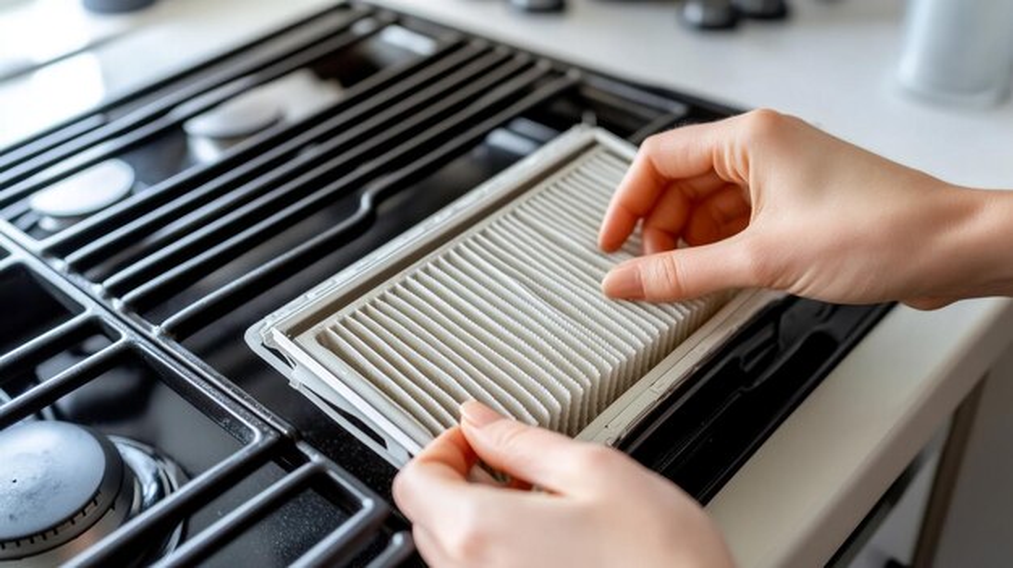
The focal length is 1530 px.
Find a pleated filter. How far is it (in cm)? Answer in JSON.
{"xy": [487, 308], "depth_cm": 67.7}
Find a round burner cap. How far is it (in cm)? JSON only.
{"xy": [86, 191], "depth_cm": 83.6}
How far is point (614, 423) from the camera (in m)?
0.631
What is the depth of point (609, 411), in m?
0.636
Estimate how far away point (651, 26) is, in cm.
100.5
